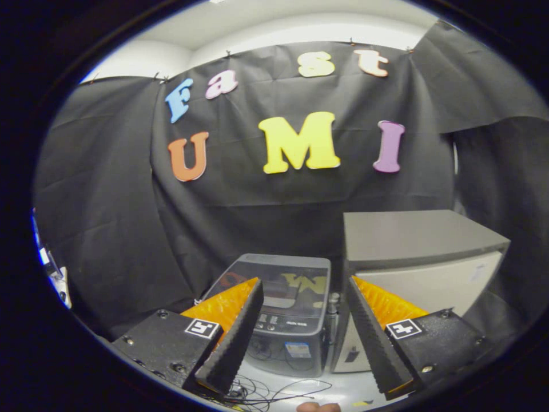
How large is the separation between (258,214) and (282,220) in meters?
0.127

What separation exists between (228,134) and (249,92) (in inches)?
11.20

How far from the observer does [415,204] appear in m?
0.694

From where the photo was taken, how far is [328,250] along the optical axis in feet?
2.958

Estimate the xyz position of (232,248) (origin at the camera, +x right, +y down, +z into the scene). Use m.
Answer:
(-0.258, 0.287, 1.059)

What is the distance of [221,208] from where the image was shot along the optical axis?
1.000 metres

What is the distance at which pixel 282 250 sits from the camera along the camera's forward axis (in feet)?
3.198

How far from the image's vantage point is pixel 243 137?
852 millimetres

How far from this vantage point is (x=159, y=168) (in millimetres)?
979

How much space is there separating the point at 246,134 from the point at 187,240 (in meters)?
0.857

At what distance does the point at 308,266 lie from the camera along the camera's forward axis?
1.949ft

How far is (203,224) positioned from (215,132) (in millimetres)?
611

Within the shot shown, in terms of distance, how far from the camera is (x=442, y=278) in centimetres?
18.6

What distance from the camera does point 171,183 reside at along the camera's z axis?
1.024m

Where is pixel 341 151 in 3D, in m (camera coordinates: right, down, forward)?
(0.291, -0.285, 0.757)

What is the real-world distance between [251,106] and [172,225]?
95.9 centimetres

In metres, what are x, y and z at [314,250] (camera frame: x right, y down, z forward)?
(0.202, 0.270, 0.923)

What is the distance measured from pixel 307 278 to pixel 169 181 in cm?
100.7

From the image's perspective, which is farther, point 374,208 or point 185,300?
point 185,300

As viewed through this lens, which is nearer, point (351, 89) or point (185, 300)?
point (351, 89)

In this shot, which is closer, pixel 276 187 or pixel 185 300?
pixel 276 187
